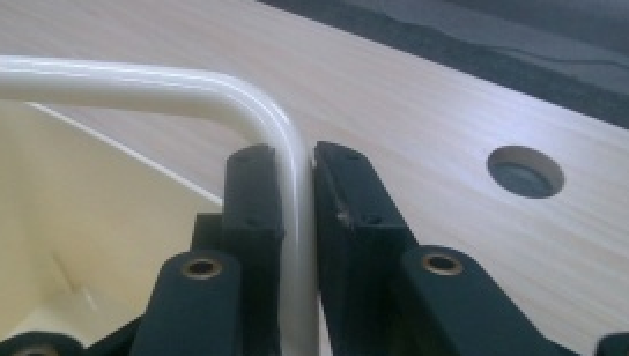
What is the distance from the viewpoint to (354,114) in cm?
40.3

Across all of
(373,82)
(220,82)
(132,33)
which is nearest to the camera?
(220,82)

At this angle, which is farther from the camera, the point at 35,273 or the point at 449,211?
the point at 449,211

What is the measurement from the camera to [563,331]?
0.962 ft

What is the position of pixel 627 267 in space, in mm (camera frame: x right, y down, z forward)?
(181, 51, 323)

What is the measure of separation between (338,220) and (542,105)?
0.389m

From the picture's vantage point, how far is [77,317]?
265 millimetres

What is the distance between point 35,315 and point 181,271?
9.73 inches

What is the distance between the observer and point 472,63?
62.89 inches

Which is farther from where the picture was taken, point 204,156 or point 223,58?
point 223,58

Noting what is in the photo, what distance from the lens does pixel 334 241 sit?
3.15 inches

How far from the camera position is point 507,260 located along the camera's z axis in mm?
322

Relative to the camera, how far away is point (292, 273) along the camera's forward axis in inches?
3.32

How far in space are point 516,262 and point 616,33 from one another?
1.729 meters

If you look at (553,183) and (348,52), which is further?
(348,52)

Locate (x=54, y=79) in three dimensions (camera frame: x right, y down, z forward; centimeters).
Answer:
(-5.8, -2.2, 10.4)

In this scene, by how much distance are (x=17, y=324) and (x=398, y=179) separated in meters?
0.254

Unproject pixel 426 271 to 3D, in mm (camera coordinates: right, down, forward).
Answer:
(14, 12, 70)

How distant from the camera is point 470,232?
1.095 ft

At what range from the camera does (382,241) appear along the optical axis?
0.074m

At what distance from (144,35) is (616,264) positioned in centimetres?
41.5

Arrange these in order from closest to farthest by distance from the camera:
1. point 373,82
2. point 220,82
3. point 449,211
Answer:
point 220,82 → point 449,211 → point 373,82

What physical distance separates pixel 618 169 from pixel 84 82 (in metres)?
0.376
